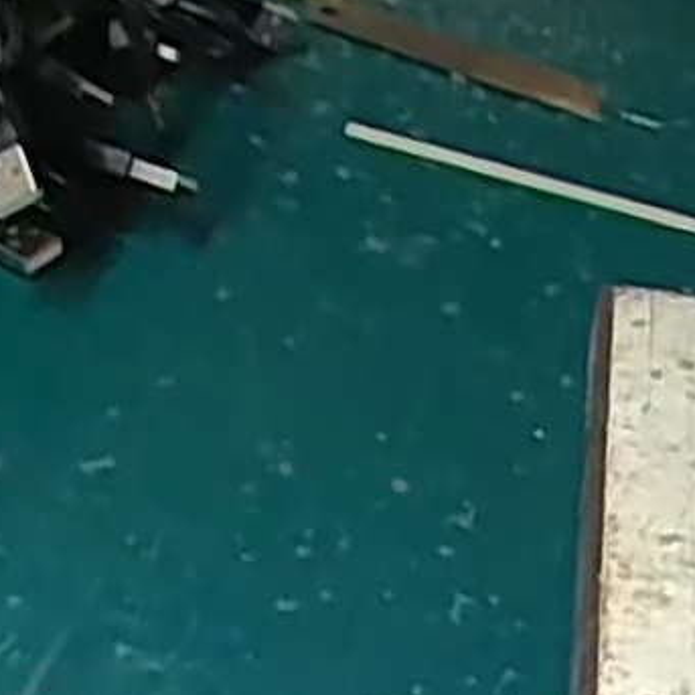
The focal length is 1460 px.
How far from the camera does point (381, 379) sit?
0.33 meters

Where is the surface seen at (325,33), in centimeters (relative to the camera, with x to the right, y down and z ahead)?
(-0.6, -9.2, 43.4)

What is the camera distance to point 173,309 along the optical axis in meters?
0.34

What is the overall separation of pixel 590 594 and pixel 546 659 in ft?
0.08

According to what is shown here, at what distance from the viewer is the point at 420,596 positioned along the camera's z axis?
279 millimetres

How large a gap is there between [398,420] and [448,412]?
0.039 ft

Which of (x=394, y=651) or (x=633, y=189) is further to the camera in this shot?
(x=633, y=189)

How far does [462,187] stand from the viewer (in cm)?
38.1

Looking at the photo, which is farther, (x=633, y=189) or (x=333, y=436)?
(x=633, y=189)

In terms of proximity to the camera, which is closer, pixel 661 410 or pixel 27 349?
pixel 661 410

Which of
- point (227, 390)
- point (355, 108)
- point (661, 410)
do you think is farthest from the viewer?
point (355, 108)

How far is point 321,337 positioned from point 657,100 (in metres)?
0.14

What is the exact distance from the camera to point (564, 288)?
35.4 centimetres

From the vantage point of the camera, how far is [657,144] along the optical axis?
0.40m

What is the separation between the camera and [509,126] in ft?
1.33

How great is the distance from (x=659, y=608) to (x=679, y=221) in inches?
6.03

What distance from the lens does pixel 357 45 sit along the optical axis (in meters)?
0.43

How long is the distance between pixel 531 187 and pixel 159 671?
17.7 cm

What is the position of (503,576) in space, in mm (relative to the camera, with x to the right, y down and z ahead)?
(30, 45, 282)

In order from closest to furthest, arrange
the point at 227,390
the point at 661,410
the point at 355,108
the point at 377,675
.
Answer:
the point at 377,675, the point at 661,410, the point at 227,390, the point at 355,108

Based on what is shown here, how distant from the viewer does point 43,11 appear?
374 mm

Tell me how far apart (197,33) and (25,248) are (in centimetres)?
9.0

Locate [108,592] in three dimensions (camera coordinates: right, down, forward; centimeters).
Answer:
(-4.5, 4.6, 27.5)
